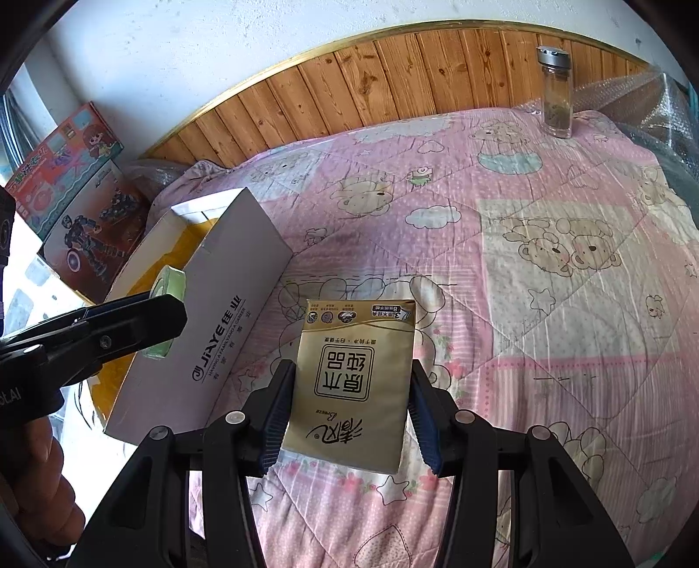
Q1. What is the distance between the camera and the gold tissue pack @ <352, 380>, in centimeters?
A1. It's roughly 10.2 cm from the lens.

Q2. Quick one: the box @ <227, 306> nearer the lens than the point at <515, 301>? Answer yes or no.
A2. no

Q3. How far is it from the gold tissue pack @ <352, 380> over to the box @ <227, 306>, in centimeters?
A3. Approximately 21.2 cm.

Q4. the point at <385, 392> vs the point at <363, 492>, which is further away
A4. It would be the point at <363, 492>.

